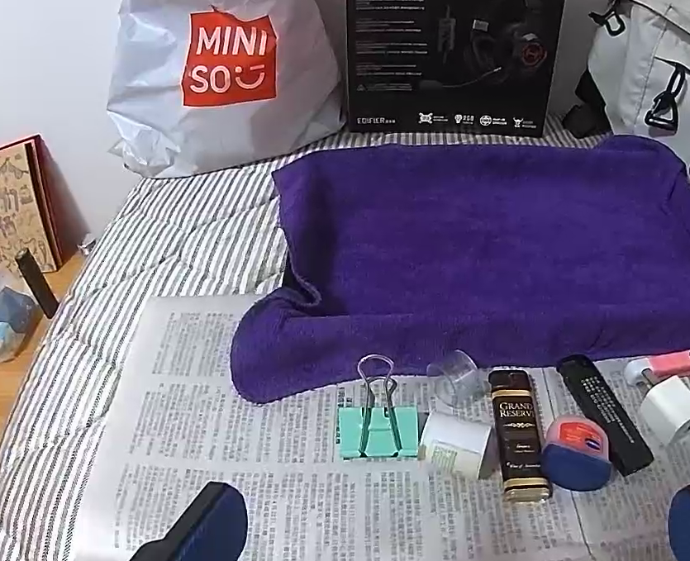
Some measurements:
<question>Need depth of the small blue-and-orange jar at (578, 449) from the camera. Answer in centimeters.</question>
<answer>About 21.5 centimeters.</answer>
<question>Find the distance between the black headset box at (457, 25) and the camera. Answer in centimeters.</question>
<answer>About 44.3 centimeters.</answer>
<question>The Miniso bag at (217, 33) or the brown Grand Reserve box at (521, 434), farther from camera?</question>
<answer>The Miniso bag.</answer>
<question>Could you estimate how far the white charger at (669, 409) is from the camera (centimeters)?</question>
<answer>About 22.1 centimeters.</answer>
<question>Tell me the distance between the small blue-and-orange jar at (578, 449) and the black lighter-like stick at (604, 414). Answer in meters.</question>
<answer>About 0.040 meters.</answer>
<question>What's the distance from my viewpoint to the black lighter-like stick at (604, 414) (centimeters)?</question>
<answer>About 24.1 centimeters.</answer>
